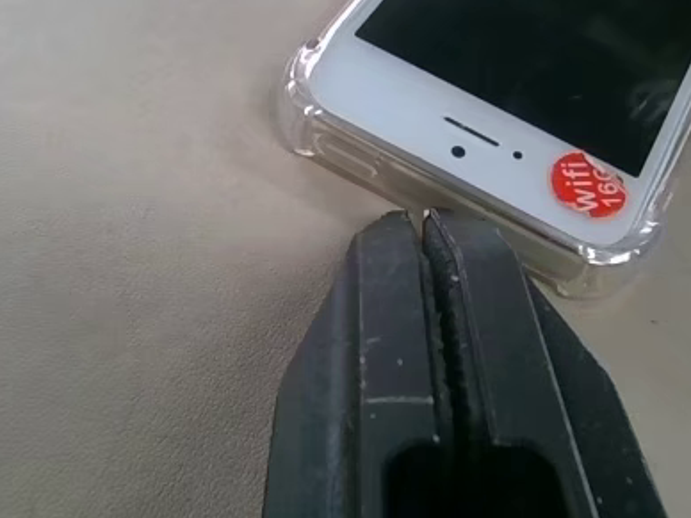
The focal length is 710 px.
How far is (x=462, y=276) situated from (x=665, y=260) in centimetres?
4.4

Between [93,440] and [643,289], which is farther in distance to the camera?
[643,289]

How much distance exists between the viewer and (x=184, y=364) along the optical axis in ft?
0.290

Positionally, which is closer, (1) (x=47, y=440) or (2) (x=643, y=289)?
(1) (x=47, y=440)

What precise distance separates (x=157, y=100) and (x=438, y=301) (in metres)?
0.057

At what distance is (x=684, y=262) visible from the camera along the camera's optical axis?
10.7 cm

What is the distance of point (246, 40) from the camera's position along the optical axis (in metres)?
0.117

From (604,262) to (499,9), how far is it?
4.7 centimetres

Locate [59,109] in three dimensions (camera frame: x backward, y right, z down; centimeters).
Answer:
(-10.6, -4.4, -2.3)

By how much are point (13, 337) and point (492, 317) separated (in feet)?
0.193

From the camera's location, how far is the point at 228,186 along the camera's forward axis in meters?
0.103

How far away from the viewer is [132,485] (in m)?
0.081

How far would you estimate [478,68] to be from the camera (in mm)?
107

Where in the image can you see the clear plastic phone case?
(308,120)

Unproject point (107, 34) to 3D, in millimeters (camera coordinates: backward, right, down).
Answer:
(-114, -39, -37)

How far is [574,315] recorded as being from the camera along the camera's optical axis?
10.1 cm

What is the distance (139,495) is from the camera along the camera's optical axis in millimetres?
81
